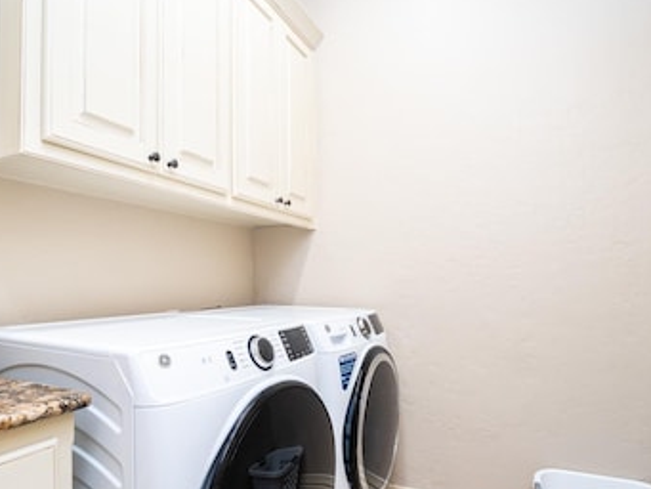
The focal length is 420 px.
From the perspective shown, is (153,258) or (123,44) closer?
(123,44)

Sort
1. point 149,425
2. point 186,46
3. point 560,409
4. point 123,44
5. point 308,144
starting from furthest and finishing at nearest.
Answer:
point 308,144 → point 560,409 → point 186,46 → point 123,44 → point 149,425

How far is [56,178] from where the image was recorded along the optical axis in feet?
3.91

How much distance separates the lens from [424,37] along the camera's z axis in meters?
2.00

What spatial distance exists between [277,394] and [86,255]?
0.91 meters

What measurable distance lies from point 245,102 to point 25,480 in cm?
137

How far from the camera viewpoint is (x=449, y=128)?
1918 millimetres

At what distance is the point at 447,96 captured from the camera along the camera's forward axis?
194cm

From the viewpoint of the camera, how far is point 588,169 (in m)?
1.67

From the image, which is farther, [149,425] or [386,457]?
[386,457]

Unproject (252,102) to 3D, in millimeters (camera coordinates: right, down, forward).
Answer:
(-290, -556, 1695)

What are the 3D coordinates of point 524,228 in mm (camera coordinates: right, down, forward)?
(829, -59, 1754)

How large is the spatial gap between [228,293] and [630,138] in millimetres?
1854

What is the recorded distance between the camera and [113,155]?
1.11 metres

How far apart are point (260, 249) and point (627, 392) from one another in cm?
177

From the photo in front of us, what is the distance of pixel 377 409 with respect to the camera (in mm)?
1521

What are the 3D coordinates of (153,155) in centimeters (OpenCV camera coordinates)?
(-50, -25, 121)

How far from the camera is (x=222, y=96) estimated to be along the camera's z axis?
1.52 metres

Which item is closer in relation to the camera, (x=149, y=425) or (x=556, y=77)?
(x=149, y=425)

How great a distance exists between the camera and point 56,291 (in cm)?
133

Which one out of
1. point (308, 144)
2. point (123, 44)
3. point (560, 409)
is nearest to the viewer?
point (123, 44)

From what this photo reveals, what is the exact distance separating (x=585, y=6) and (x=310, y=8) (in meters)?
1.26

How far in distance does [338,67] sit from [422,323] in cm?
134
